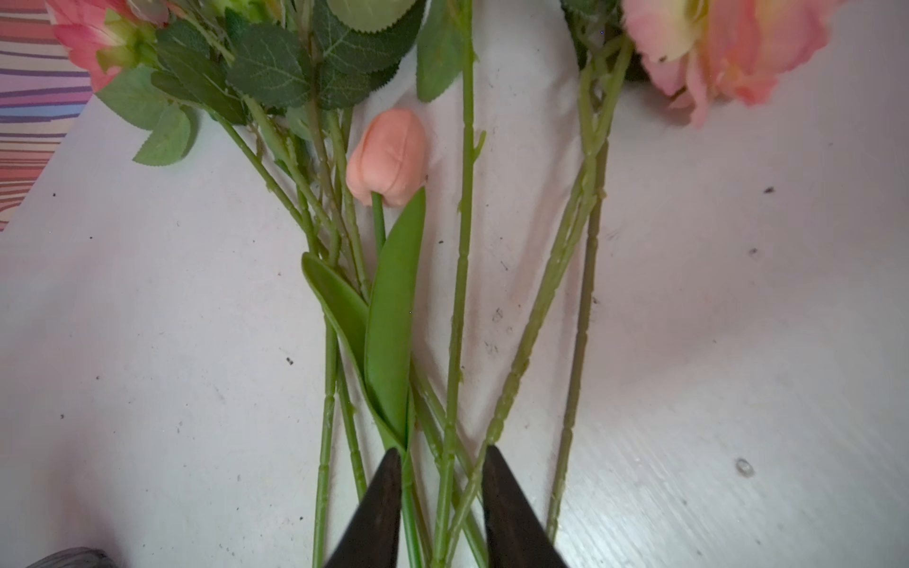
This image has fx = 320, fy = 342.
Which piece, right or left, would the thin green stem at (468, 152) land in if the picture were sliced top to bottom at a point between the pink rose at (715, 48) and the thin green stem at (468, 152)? left
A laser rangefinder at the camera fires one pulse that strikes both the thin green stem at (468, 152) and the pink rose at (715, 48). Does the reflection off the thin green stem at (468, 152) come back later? yes
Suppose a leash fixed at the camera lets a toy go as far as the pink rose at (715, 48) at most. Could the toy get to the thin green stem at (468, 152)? no
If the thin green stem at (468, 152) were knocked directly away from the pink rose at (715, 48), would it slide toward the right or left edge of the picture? left
